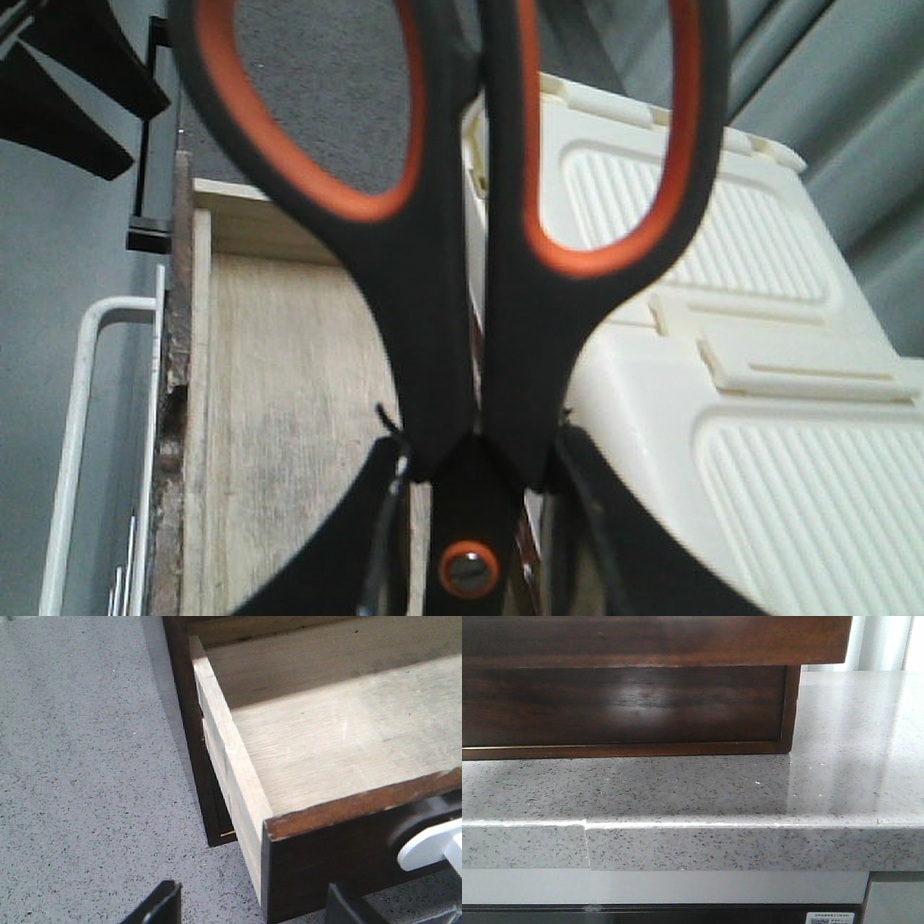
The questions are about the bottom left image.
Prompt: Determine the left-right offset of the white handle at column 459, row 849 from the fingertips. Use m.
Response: right 0.082 m

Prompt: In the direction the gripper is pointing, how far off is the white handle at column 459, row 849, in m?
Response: 0.045 m

